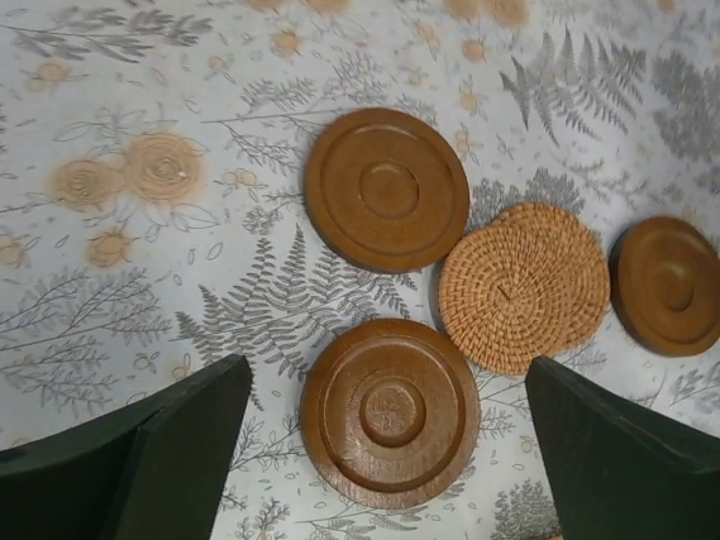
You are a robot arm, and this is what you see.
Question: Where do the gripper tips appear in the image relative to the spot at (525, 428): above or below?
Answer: Above.

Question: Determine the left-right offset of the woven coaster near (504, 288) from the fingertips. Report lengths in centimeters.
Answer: 7.2 to the right

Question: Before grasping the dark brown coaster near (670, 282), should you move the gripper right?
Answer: Yes.

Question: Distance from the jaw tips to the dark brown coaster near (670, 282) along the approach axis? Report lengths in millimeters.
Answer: 171

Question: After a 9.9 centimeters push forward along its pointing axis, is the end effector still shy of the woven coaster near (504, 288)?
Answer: Yes.

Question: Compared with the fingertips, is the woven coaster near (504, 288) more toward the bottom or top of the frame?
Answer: Top.

